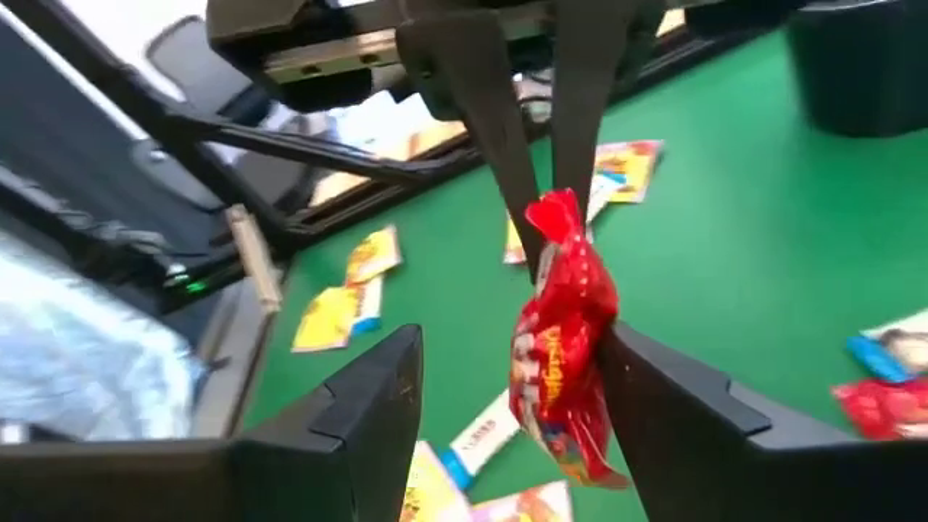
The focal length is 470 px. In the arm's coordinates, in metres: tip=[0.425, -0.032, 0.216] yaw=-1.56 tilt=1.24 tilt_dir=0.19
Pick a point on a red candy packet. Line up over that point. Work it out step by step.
Red candy packet: pixel (572, 309)
Going straight down, the gripper lands at: (518, 343)
Gap right in the image ≈ 0.015 m
Gap up in the image ≈ 0.002 m
Image right, in the arm's axes = (cos(yaw), sin(yaw)) = (cos(-1.56), sin(-1.56)) = (0.011, -1.000)
Image up, in the arm's axes = (-sin(yaw), cos(yaw)) = (1.000, 0.011)
Move = gap right × image right + gap up × image up = 0.015 × (0.011, -1.000) + 0.002 × (1.000, 0.011) = (0.002, -0.015) m
Target = tip + move = (0.425, -0.032) + (0.002, -0.015) = (0.427, -0.047) m
Length of the move = √(0.002² + (-0.015)²) = 0.015 m
Lined up before moving (within 0.02 m)? 0.015 < 0.02, so yes
